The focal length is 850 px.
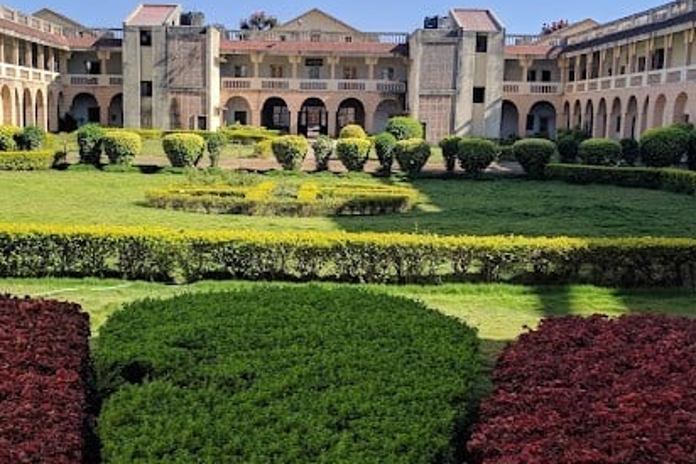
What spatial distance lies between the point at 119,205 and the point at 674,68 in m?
26.7

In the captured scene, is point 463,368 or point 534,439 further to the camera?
point 463,368

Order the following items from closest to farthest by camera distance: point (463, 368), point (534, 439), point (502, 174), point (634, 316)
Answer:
point (534, 439) → point (463, 368) → point (634, 316) → point (502, 174)

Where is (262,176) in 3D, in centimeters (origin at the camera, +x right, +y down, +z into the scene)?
(-243, -158, 2405)

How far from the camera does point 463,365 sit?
5728 mm

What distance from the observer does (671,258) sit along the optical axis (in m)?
10.9

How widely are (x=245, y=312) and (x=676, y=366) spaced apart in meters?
3.16

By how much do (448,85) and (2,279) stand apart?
39830 mm

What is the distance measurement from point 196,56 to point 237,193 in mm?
30256

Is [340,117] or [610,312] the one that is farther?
[340,117]

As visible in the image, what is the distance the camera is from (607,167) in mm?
25518

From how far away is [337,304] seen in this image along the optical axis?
720 centimetres

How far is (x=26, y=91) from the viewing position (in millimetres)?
44142

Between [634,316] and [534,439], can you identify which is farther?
[634,316]

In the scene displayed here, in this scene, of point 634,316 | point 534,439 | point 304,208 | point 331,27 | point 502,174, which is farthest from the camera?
point 331,27

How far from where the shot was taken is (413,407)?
15.8 feet

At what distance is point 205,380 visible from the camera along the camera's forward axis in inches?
206

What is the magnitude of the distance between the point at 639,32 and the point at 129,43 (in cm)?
2637

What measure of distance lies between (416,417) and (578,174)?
2246 centimetres

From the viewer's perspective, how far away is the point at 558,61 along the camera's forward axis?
52.1 m

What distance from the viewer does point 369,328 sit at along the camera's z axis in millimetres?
6451

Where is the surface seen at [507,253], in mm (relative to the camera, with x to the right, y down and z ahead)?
(1998, 278, 10846)

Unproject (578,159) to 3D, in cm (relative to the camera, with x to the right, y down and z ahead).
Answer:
(758, -239, 2862)
